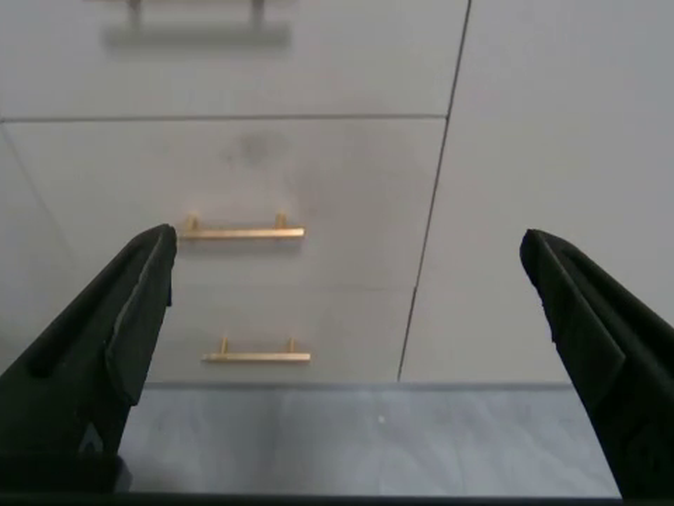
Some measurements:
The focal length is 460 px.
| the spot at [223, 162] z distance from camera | 44.3 centimeters |
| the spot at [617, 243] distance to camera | 54.3 centimeters |
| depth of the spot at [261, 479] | 73.8 centimeters |
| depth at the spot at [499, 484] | 75.5 centimeters |
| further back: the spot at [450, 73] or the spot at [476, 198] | The spot at [476, 198] |
